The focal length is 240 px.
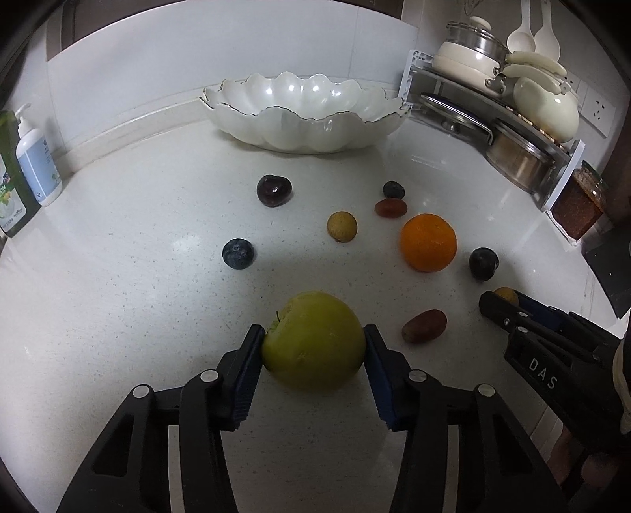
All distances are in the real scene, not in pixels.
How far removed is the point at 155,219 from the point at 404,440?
254 mm

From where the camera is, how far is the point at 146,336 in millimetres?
124

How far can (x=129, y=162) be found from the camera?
25.4cm

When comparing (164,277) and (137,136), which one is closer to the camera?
(164,277)

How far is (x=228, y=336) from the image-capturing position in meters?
0.133

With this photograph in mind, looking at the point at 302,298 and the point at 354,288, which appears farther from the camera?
the point at 354,288

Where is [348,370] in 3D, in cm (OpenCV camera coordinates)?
(1.4, 4.1, 9.0)

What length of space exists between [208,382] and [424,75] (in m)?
0.671

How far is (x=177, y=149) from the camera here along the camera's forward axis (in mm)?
271

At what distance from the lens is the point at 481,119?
0.358 metres

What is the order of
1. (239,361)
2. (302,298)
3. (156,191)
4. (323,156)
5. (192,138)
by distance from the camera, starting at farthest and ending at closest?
(192,138) → (323,156) → (156,191) → (302,298) → (239,361)

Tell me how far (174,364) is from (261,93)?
41.8cm

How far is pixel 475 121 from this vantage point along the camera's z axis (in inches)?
13.18

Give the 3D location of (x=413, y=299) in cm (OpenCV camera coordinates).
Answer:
(7.1, 2.2, 15.9)

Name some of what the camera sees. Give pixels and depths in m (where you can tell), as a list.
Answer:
- green apple (314, 341): 0.089 m
- bench (118, 276): 0.147 m
- scalloped white bowl (303, 114)

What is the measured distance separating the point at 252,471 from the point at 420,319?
0.422 feet

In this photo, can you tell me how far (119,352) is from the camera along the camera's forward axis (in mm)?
113

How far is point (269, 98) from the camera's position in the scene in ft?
1.128
